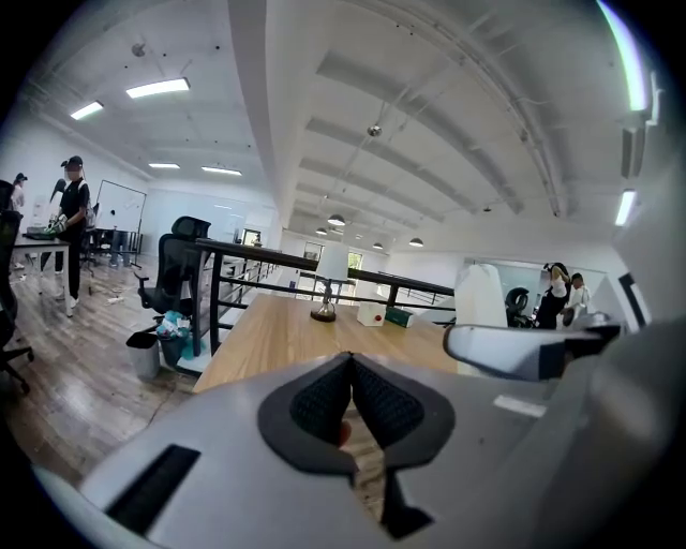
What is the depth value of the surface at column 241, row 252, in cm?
Maybe 96.7 cm.
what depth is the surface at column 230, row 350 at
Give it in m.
Close to 0.367 m.
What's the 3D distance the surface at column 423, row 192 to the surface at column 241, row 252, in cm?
Close to 494.2 cm.
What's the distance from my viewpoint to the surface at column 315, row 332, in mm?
I'd say 618 mm.
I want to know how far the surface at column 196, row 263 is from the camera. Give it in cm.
Roughly 89.4 cm from the viewpoint.
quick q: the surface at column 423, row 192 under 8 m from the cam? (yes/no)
Yes
